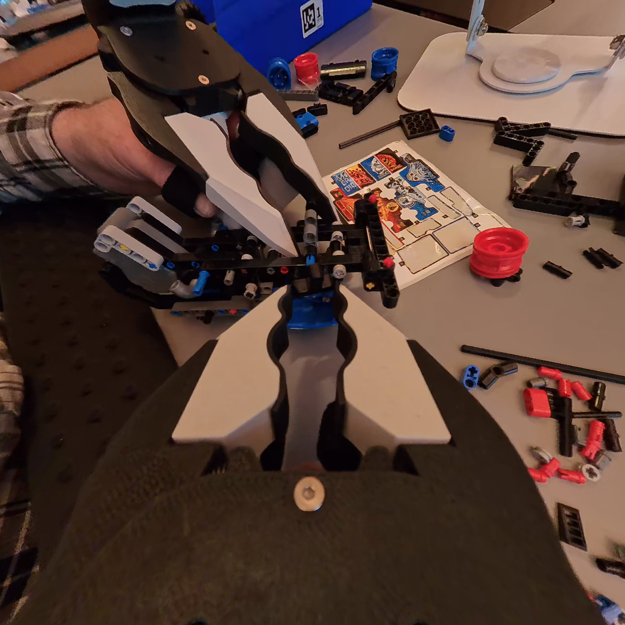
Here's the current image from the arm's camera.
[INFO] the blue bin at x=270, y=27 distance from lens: 12.6in
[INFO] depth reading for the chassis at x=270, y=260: 6.1in
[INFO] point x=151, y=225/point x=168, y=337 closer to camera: Point x=151, y=225
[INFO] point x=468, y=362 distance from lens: 6.6in
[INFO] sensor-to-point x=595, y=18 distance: 12.1in
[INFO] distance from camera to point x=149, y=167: 6.7in
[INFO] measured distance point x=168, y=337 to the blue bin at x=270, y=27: 15.4in
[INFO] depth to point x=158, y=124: 5.5in
